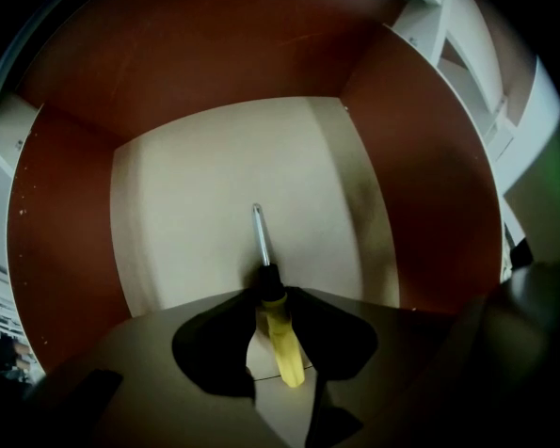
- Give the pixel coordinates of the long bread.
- No long bread in view, so I can't say.
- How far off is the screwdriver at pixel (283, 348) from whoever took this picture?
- 3.9 inches
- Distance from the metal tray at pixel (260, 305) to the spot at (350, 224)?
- I don't see the metal tray anywhere in the frame.
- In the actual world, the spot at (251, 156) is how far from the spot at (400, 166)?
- 5.0 inches
